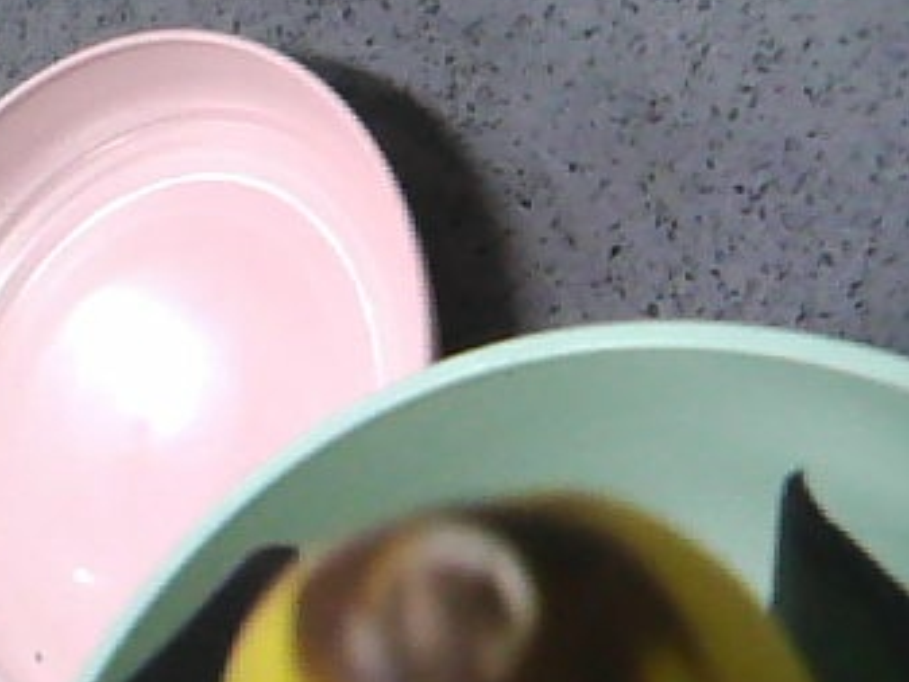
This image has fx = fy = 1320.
Q: What about the plate located at column 157, row 262, within 10 centimetres of the jaw tips? (yes/no)
A: No.
